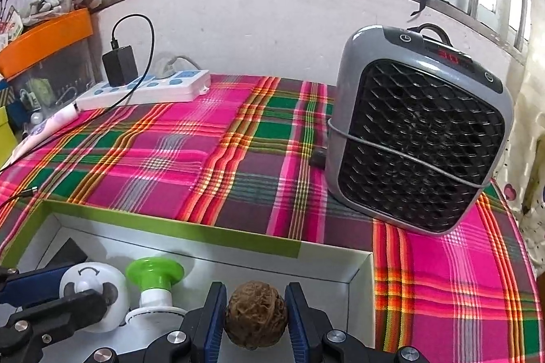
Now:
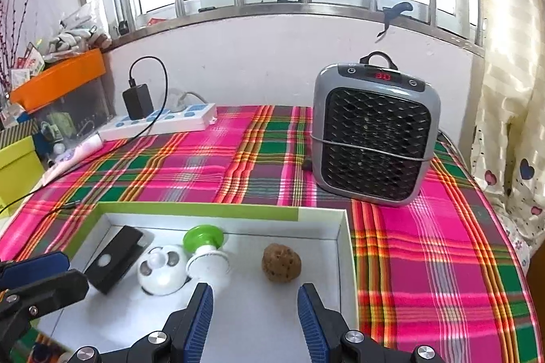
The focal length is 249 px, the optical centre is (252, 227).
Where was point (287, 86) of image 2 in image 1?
[298, 57]
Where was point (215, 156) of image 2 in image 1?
[198, 136]
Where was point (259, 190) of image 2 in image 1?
[248, 191]
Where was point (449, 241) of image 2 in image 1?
[481, 289]
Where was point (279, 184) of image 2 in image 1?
[276, 185]
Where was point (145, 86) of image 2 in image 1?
[128, 48]
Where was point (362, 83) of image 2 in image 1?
[421, 59]
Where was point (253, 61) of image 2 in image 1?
[261, 25]
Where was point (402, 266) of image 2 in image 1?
[427, 327]
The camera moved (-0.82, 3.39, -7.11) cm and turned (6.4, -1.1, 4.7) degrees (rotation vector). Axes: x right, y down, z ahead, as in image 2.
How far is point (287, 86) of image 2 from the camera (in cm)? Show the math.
In image 1: (298, 57)
Lens distortion: too large to triangulate
Estimated depth ≈ 47.4 cm
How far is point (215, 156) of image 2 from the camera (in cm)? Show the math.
In image 1: (198, 136)
Lens distortion: too large to triangulate
Estimated depth ≈ 32.4 cm
